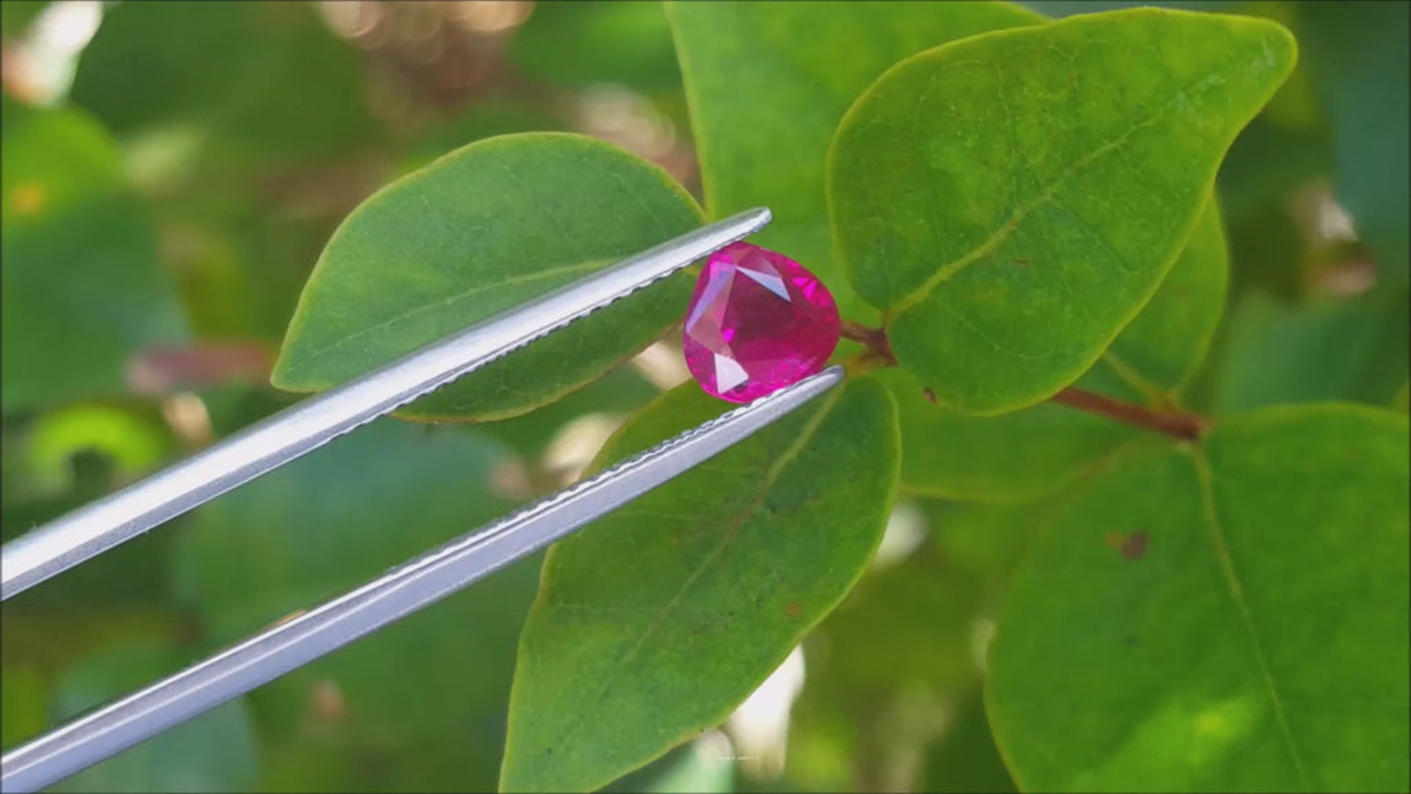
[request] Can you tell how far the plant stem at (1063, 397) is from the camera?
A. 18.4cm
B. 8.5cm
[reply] B.
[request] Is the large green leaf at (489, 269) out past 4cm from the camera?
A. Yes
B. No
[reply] A.
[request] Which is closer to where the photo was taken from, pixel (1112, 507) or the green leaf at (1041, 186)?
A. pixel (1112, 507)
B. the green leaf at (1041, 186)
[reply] B.
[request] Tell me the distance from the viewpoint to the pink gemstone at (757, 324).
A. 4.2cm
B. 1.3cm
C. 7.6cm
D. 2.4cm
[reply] C.
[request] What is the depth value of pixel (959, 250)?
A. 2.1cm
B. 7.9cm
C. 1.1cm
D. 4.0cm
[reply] B.
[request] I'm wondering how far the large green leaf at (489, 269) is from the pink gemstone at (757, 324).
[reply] 1.1cm
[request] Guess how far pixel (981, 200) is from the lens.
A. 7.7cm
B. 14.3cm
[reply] A.
